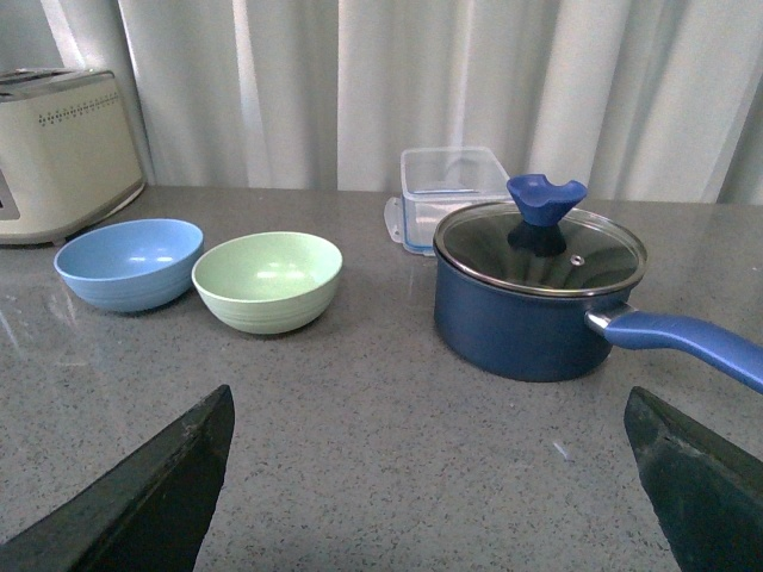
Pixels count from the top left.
To bring the dark blue saucepan within the gripper's grasp, should the gripper travel toward the camera image's left side?
A: yes
B: no
B: no
If a vertical line through the gripper splits the frame and I delete the piece holding the dark blue saucepan, is it the left or right piece that gets deleted?
A: right
B: left
A: right
